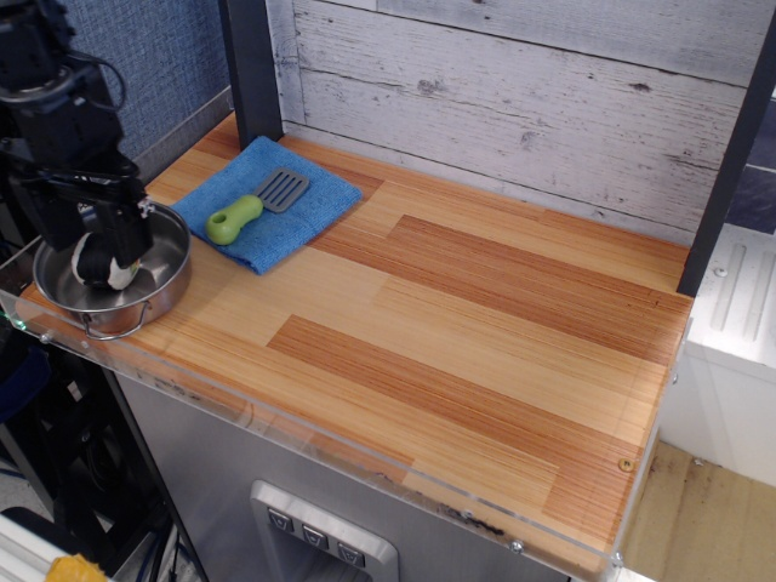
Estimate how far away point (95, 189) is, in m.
0.423
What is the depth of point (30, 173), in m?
0.436
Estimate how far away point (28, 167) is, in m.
0.435
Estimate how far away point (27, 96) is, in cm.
37.5
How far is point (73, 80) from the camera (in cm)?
39.3
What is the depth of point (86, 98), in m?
0.406
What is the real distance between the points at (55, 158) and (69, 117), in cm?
2.4
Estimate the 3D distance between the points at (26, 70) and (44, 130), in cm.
3.2
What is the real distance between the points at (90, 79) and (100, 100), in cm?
1.3
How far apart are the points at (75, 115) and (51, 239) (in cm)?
9.1
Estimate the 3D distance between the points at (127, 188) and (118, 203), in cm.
1.0
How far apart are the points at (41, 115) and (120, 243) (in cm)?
7.9
